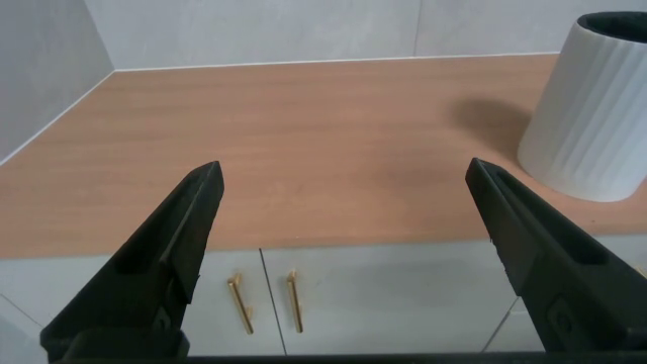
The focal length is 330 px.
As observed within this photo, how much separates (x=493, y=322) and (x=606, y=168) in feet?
1.107

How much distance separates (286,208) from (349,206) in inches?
3.22

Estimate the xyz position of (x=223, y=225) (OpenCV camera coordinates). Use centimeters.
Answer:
(-12.1, 4.9, 40.8)

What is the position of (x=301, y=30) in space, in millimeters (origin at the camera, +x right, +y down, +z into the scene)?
(-49, -388, 818)

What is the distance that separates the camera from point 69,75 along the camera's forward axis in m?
0.703

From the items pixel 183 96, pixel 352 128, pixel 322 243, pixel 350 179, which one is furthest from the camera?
pixel 183 96

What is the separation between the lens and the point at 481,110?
631 mm

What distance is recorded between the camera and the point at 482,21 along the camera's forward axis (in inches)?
32.20

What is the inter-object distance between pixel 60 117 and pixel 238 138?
39.7cm

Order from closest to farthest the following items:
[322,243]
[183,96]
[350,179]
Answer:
[322,243] < [350,179] < [183,96]

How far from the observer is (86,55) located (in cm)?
75.4

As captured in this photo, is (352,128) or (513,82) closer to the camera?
(352,128)

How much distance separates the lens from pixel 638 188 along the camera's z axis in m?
0.442

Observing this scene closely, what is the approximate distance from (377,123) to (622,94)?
0.335 metres

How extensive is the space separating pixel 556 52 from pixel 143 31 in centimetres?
108.2

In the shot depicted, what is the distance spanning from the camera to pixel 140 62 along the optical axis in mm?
853

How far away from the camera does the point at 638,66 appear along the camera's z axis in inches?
12.97

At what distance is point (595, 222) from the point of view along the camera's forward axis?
398 mm

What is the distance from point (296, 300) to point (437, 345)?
1.204 ft

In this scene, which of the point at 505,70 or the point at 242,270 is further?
the point at 505,70

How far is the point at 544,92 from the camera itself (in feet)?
1.425

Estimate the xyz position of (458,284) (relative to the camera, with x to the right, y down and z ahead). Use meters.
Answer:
(0.207, 0.149, 0.492)
